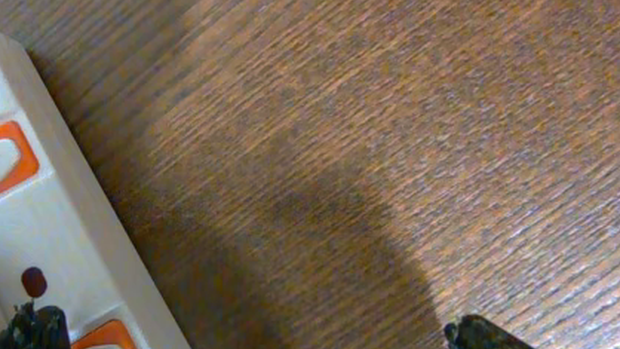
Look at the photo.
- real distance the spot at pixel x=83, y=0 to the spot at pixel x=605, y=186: 14.7 centimetres.
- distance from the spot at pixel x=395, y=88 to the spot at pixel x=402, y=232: 3.5 centimetres.
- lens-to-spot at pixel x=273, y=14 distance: 12.9 centimetres.
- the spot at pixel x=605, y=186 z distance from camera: 11.2 centimetres.
